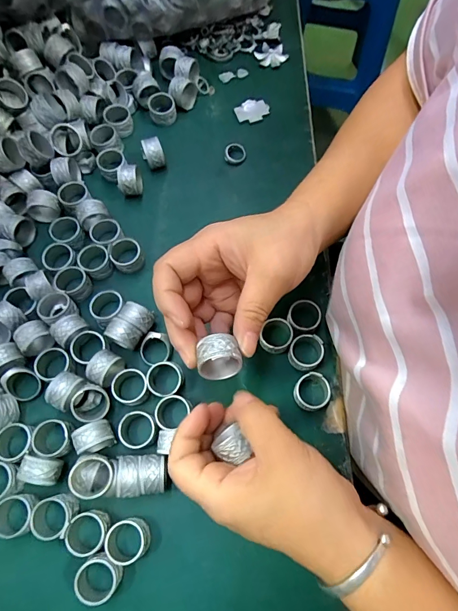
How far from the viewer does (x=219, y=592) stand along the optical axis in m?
0.24

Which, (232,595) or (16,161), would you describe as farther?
(16,161)

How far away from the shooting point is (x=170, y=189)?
0.38 metres

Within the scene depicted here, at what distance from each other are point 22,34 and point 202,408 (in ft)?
1.31

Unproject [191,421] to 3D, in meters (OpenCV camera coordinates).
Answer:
(-0.022, 0.074, 0.223)

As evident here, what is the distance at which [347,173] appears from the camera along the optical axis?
10.53 inches

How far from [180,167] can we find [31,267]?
17.4 centimetres

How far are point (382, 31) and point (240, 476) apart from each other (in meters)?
1.14

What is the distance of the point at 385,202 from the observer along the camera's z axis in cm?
21.7

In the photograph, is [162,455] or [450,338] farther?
[162,455]

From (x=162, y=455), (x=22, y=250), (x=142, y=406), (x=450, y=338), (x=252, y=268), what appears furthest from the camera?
(x=22, y=250)

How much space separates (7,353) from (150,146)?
8.89 inches

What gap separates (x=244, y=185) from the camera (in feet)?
1.25

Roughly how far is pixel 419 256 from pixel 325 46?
131.6 cm

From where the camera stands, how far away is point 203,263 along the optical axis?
0.750 feet

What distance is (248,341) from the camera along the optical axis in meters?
0.23

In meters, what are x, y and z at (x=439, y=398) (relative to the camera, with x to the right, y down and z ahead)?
(0.105, 0.047, 0.172)

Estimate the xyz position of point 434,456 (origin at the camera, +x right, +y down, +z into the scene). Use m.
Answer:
(0.097, 0.072, 0.161)

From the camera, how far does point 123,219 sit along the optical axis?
0.36m

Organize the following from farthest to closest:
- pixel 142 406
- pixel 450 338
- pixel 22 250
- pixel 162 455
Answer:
pixel 22 250 > pixel 142 406 > pixel 162 455 > pixel 450 338

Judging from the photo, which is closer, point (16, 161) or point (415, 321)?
point (415, 321)

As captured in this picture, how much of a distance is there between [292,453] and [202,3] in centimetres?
42.2

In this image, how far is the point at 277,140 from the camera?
0.40m
